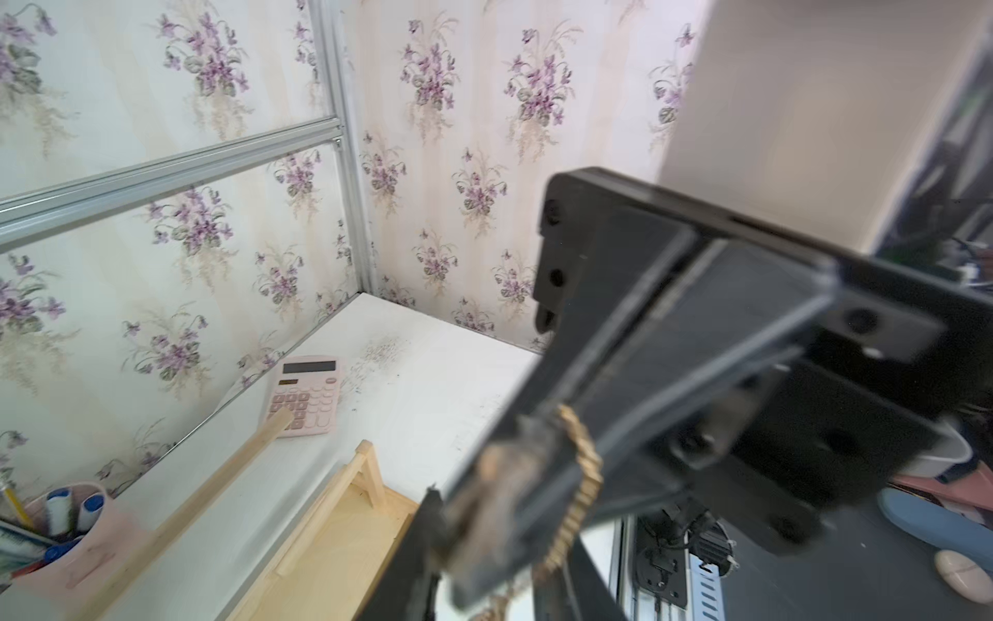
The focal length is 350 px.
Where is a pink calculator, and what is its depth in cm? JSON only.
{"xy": [308, 378], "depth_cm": 67.0}
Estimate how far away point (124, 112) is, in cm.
44.2
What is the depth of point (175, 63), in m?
0.482
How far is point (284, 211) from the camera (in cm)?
69.8
